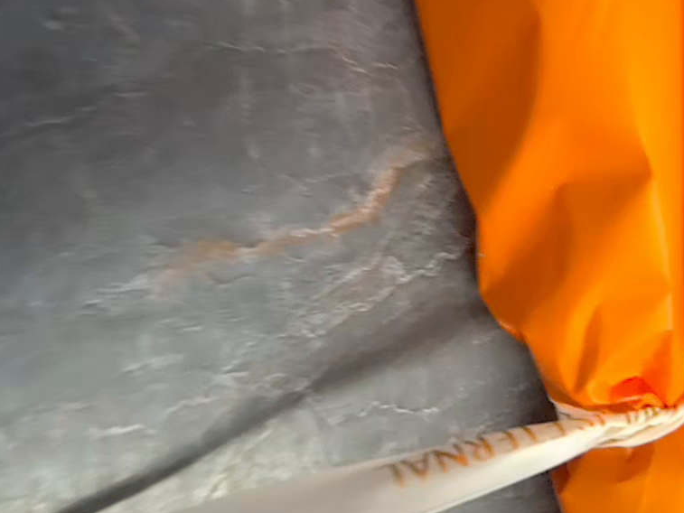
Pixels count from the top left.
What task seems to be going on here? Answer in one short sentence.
Something seems to be getting wrapped and tied with a ribbon.
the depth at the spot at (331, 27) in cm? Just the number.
18.6
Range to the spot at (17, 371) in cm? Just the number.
15.8
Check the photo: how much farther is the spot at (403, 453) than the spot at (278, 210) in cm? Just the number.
3.9
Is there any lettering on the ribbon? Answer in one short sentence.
Yes, the ribbon has letters printed on it.
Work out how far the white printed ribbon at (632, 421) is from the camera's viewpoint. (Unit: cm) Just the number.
20.1
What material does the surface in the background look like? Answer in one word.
Stone
